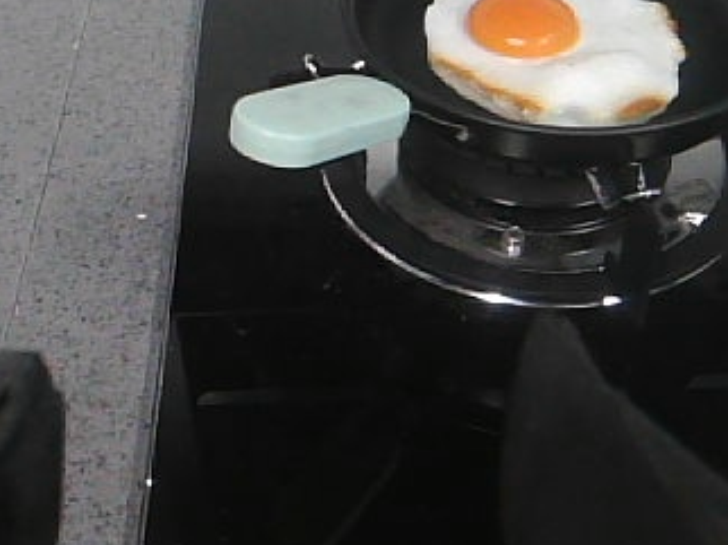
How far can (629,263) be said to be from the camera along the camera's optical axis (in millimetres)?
407

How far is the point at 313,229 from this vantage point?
437 millimetres

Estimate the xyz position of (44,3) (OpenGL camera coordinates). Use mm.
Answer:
(-164, 138, -554)

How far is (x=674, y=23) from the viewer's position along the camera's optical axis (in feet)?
1.344

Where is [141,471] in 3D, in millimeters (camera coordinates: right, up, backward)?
(-73, -65, -365)

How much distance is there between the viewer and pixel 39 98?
19.70 inches

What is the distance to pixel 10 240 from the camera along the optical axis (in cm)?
43.8

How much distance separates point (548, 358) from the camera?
0.117 meters

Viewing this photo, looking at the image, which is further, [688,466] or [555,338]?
[555,338]

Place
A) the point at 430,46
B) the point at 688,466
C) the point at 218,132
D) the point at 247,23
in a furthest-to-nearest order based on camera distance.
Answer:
the point at 247,23, the point at 218,132, the point at 430,46, the point at 688,466

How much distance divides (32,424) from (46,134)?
403 millimetres

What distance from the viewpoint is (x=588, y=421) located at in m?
0.105

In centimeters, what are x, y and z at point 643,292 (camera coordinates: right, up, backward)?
(9.9, -0.7, -40.4)

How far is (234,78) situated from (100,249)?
0.117 meters

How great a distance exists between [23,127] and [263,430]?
0.202 meters

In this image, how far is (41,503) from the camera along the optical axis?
104 mm

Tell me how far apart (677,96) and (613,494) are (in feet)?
1.037

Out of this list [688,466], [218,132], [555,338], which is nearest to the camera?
[688,466]

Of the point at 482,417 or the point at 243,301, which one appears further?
the point at 243,301

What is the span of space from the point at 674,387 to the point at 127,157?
240 mm

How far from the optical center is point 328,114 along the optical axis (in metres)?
0.317

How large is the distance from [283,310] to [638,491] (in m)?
0.317

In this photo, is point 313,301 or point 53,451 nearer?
point 53,451
